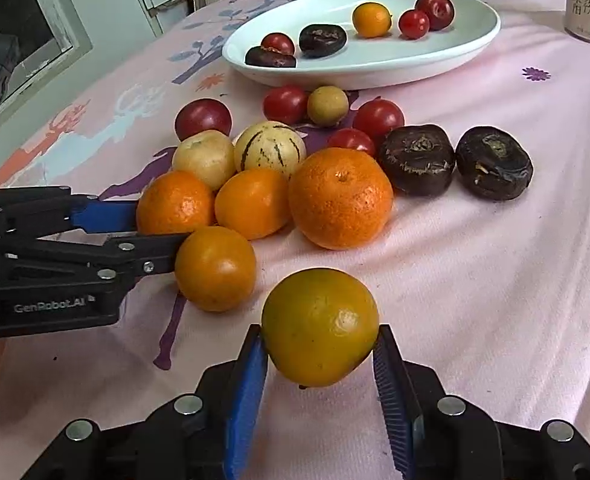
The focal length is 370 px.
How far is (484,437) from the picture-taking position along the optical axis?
60mm

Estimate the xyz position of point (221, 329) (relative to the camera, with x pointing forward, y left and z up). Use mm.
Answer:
(164, 34, -41)

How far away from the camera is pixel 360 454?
114 mm

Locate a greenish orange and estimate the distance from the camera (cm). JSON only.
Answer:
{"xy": [319, 335], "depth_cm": 10.3}

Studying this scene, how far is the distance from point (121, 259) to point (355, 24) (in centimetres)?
29.8

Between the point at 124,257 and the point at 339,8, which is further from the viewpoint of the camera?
the point at 339,8

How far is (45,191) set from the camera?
7.39 inches

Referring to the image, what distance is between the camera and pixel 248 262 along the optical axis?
0.161 meters

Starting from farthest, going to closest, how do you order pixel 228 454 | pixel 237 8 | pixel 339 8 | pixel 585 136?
pixel 237 8 > pixel 339 8 > pixel 585 136 > pixel 228 454

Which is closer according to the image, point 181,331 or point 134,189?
point 181,331

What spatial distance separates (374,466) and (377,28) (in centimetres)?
33.9

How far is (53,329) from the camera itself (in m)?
0.112

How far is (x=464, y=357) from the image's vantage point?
126 millimetres

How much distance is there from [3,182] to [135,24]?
47.21 inches

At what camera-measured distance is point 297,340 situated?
4.13 inches

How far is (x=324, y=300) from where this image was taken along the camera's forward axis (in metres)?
0.106

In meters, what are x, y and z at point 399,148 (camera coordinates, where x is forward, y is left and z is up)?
(0.182, -0.053, 0.047)

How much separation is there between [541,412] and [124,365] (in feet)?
0.602
